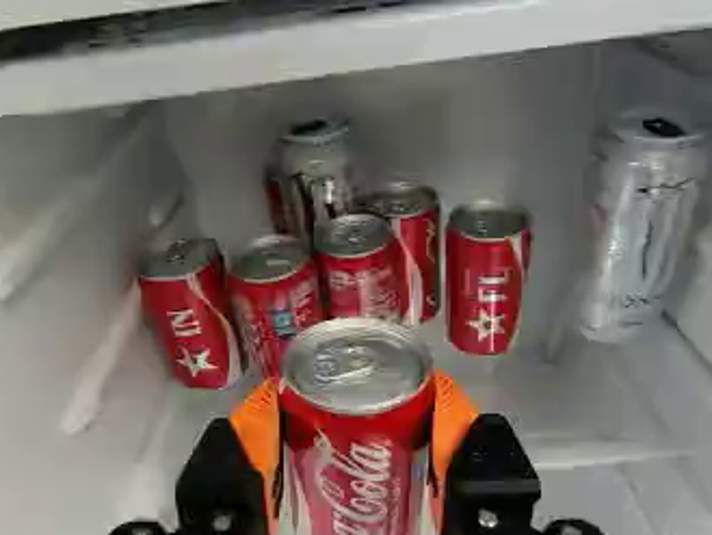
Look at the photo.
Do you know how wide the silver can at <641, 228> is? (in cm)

about 5.5 centimeters

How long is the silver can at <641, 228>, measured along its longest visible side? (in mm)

about 154 millimeters

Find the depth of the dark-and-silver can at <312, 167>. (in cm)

about 36.3 centimeters

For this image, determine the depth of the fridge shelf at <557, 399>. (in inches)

about 21.0 inches

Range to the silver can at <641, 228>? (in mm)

about 321 millimeters

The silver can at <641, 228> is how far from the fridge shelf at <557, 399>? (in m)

about 0.258 meters

